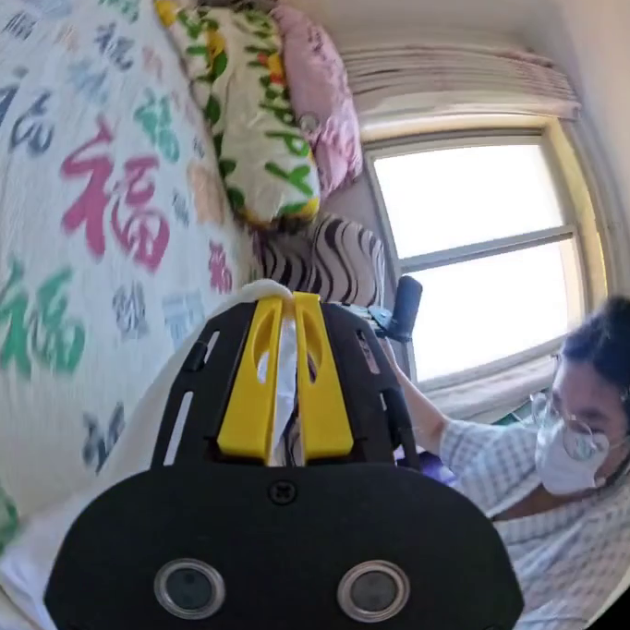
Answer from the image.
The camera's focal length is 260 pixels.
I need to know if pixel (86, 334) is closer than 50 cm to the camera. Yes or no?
yes
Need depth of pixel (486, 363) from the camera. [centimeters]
145.1 cm, roughly.
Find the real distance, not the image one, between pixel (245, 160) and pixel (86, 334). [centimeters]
66.4 cm or so.
